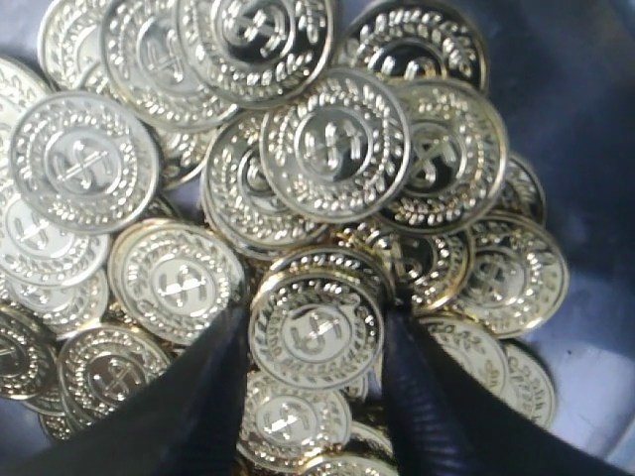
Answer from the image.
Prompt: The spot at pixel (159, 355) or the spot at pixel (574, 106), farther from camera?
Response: The spot at pixel (159, 355)

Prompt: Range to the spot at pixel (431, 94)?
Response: 0.106m

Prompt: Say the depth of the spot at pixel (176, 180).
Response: 0.121m

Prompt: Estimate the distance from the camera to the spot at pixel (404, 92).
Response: 0.106m

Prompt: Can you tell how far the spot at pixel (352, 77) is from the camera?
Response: 0.105m

